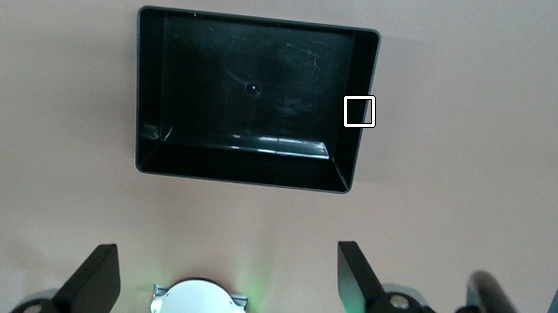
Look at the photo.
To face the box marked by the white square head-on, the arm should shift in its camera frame up.
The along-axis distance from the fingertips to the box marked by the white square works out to 37.7 centimeters.
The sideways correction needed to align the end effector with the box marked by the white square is 16.7 centimeters right.
